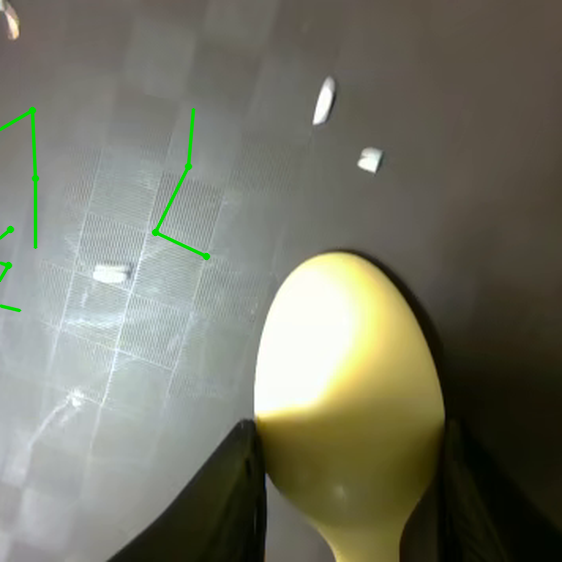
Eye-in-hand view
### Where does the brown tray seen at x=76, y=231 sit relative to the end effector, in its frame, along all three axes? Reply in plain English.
The TCP reaches the brown tray seen at x=76, y=231 after a tool-frame translation of 5.0 cm to the left, 3.8 cm up and 2.0 cm forward.

